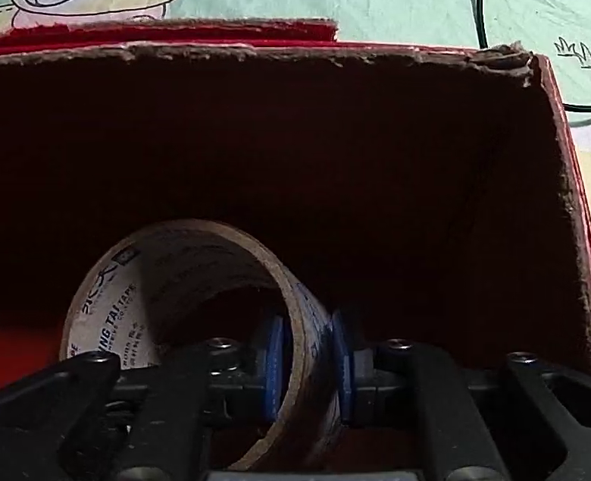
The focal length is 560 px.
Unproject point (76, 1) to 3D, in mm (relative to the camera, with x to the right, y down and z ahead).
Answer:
(-140, -147, 316)

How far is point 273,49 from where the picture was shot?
0.124 metres

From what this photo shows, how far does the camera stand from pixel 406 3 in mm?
309

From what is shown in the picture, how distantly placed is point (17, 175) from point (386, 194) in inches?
4.69

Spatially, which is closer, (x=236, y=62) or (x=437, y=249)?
(x=236, y=62)

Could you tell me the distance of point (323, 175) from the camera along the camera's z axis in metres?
0.153

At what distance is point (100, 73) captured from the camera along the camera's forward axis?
5.06 inches

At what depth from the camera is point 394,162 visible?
5.78 inches

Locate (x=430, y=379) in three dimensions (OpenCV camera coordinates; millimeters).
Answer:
(21, 22, 87)

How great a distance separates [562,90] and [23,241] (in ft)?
0.920

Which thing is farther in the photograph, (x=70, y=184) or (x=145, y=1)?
(x=145, y=1)

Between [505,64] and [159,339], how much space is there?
139 millimetres

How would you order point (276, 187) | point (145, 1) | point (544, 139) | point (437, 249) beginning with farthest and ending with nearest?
point (145, 1) → point (437, 249) → point (276, 187) → point (544, 139)

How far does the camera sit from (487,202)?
0.148 metres

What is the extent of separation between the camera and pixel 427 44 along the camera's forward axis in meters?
0.295

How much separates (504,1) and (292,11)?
13.1cm

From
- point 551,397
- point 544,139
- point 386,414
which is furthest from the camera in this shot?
point 544,139

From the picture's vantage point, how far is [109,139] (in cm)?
15.1

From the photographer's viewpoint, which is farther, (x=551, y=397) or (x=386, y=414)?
(x=386, y=414)

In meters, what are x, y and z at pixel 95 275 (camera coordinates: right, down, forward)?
(-0.059, 0.011, 0.160)

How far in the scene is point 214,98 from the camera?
13.4 cm

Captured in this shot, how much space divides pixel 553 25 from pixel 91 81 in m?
0.283

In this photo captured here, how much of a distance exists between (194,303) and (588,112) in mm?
228
